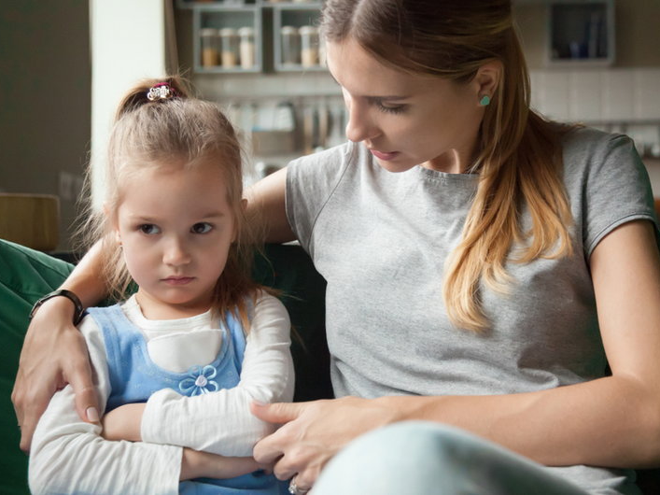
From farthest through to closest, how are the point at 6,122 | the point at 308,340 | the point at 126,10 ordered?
1. the point at 126,10
2. the point at 6,122
3. the point at 308,340

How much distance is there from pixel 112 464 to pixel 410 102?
0.58 metres

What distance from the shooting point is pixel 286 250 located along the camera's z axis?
1.36 m

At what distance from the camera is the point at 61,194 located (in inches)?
127

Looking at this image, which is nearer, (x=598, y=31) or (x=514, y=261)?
(x=514, y=261)

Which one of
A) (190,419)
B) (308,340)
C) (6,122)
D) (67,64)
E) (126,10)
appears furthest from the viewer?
(126,10)

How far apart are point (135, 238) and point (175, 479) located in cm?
31

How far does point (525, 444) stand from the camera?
0.90 meters

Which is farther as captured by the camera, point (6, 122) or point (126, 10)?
point (126, 10)

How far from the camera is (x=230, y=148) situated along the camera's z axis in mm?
1115

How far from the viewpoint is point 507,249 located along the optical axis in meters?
1.04

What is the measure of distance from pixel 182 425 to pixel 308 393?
0.40 metres

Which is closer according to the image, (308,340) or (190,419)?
(190,419)

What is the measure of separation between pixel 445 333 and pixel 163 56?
14.1 feet

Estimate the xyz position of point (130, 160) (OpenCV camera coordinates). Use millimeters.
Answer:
(-259, -113, 1052)

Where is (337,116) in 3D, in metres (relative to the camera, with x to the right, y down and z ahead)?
(0.05, -0.89, 5.48)

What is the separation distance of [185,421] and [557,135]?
0.64 m

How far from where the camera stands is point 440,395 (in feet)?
3.21

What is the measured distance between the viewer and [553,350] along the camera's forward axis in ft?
3.35

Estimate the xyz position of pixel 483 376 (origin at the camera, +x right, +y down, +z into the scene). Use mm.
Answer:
(197, 167, 1031)

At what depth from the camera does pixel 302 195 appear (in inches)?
49.5

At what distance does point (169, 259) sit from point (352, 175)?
0.35m

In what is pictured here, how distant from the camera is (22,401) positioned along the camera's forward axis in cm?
101
